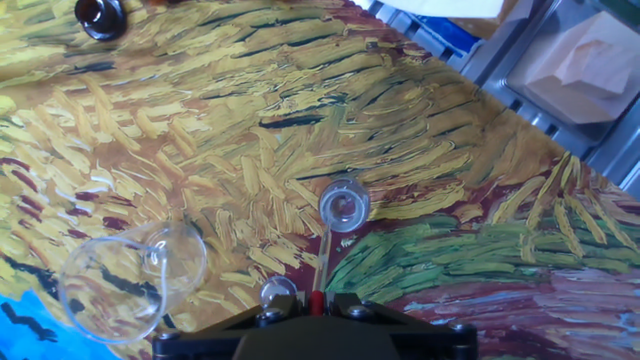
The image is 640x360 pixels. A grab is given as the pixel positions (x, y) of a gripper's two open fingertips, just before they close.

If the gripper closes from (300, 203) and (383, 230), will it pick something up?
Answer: Yes

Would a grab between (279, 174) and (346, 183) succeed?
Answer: No

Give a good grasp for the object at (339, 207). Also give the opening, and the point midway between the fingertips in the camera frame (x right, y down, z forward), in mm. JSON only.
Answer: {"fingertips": [[311, 200], [380, 206]], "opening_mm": 61, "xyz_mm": [20, 24, 398]}

